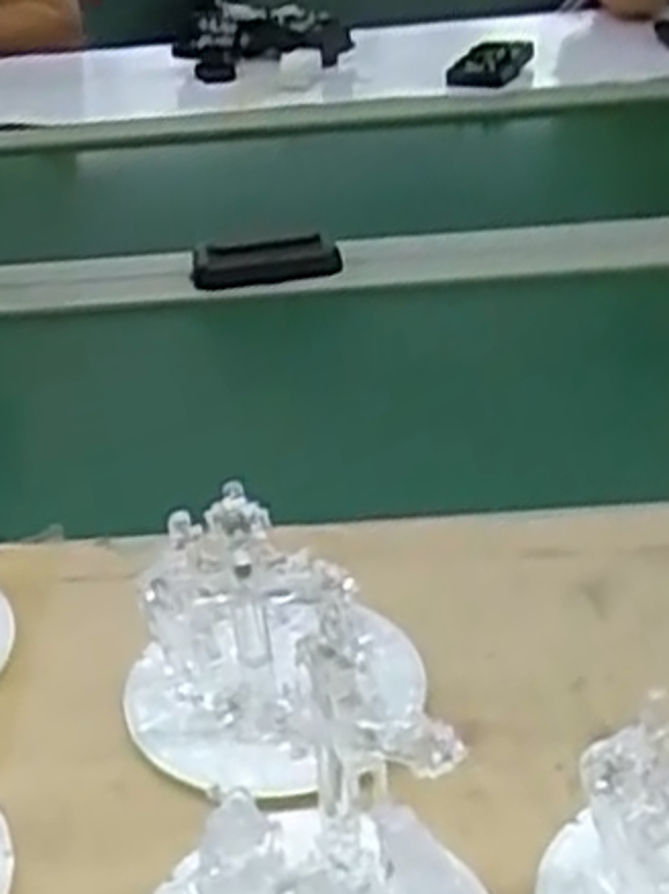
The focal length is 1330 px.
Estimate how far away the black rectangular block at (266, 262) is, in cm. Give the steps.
Endpoints: (191, 269), (341, 255)
True size ≈ 10.7 cm
Size in the image = √((341 − 191)² + (269 − 255)²) = 151 px
Depth = focal length × true size ÷ size in the image = 1330 × 10.7 ÷ 151 = 94.2 cm
